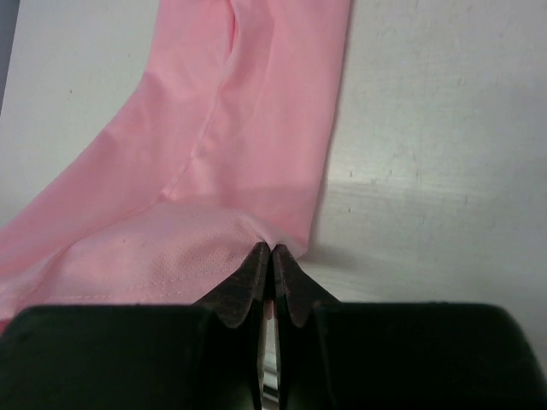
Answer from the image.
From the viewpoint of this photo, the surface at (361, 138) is 9.7 inches away.
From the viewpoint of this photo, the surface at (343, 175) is 9.9 inches away.
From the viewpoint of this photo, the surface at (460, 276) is 8.2 inches away.
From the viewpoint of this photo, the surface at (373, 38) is 9.8 inches away.
